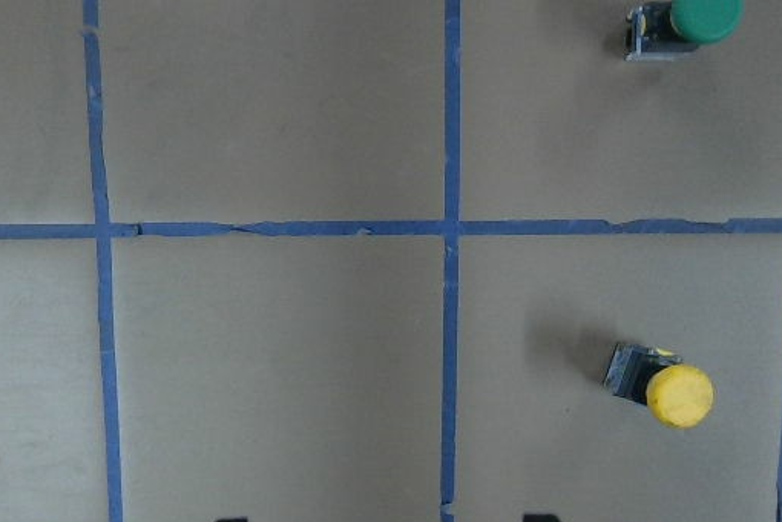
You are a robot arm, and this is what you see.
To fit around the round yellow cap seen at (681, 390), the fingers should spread 1.5 in.
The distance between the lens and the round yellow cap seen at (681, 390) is 16.6 in.
